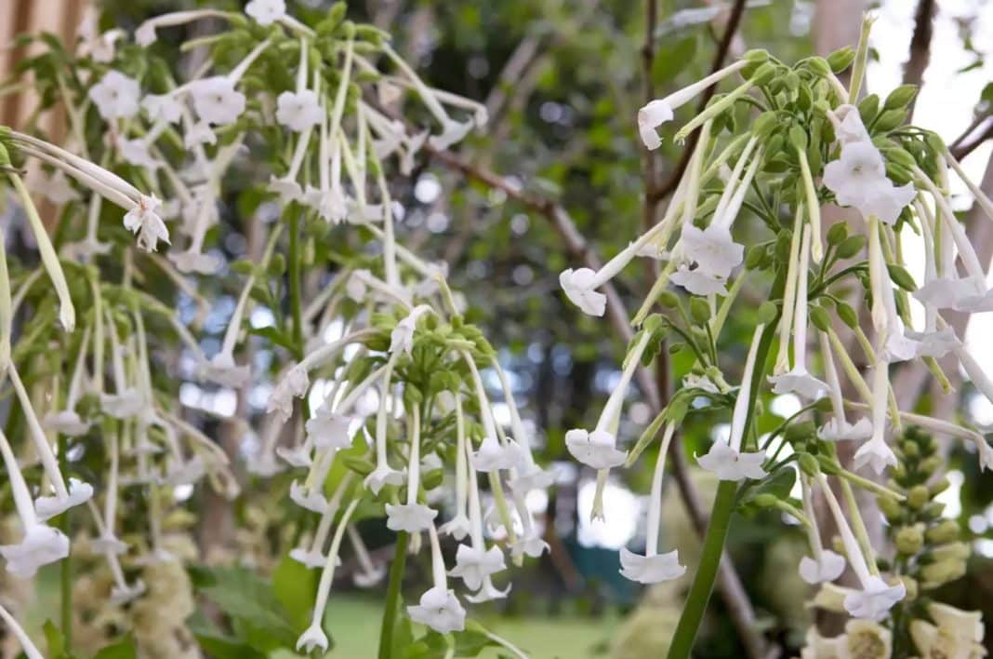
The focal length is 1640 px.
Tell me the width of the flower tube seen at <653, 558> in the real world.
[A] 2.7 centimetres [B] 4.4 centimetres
A
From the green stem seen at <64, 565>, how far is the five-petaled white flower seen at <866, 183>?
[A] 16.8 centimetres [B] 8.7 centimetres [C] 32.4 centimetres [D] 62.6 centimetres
D
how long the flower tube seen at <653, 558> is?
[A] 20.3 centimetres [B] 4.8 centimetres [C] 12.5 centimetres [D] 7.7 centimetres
D
